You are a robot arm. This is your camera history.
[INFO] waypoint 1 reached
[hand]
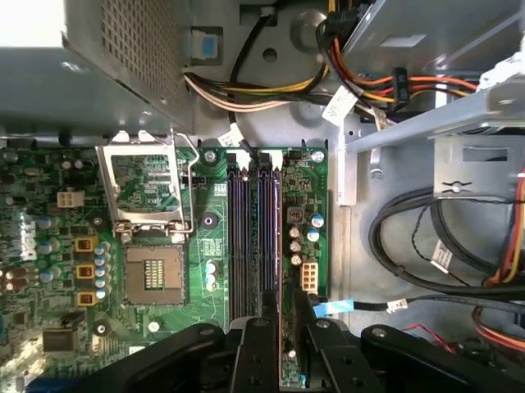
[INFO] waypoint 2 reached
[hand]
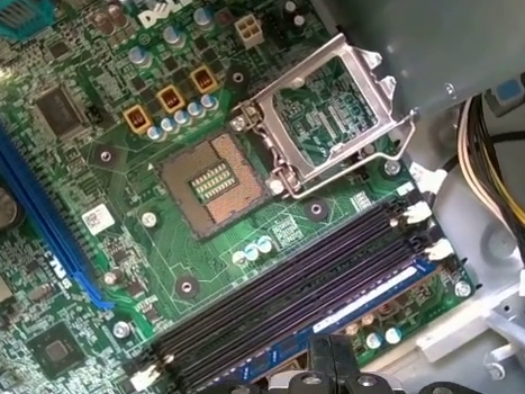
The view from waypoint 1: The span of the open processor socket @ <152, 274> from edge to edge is 4 centimetres.
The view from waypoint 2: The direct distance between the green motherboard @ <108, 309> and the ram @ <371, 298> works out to 13 centimetres.
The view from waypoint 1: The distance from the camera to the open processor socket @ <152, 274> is 22 centimetres.
